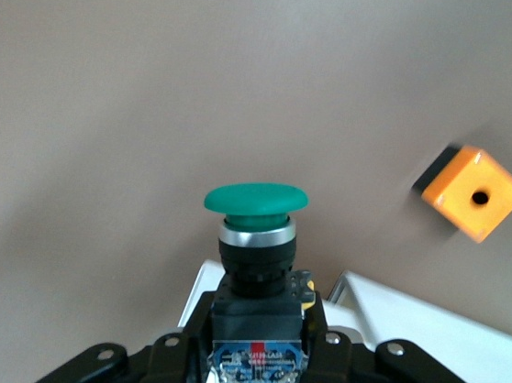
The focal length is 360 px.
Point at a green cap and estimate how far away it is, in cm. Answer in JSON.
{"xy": [255, 199], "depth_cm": 13.7}
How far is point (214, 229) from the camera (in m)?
0.44
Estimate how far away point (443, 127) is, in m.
0.42
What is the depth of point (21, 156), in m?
0.41
